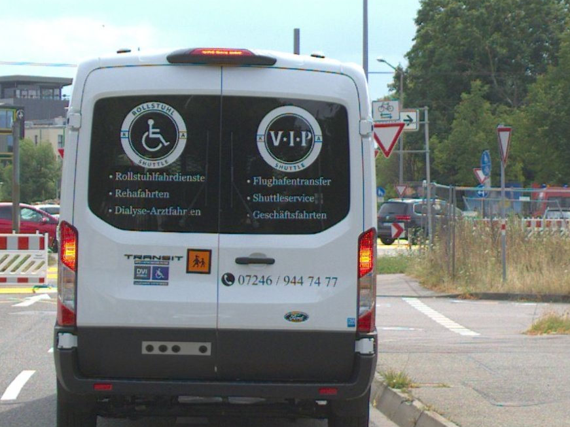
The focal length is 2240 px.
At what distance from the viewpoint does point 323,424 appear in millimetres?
14147

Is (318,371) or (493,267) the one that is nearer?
(318,371)

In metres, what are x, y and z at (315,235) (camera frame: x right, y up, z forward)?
(0.18, -0.13, 13.06)

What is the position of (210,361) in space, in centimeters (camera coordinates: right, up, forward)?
(-44, -86, 1311)

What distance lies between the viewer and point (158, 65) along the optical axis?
43.2ft

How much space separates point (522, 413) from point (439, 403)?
864 millimetres

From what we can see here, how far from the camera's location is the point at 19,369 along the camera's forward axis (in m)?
20.3

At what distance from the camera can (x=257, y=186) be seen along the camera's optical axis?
13034 mm

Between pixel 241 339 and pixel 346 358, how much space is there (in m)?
0.63

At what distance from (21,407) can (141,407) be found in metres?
3.00

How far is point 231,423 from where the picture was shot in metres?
14.1

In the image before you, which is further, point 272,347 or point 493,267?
point 493,267

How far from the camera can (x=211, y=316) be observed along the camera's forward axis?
42.6 feet

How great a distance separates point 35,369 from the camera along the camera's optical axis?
2030 cm

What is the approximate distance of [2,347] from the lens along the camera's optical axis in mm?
23361

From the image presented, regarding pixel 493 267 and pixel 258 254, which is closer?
pixel 258 254

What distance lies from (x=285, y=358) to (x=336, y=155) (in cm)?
122

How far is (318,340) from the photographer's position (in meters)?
13.0

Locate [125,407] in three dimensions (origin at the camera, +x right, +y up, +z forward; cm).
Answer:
(-100, -120, 1394)

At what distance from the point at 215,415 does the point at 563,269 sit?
27.0m

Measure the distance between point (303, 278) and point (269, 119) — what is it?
945mm
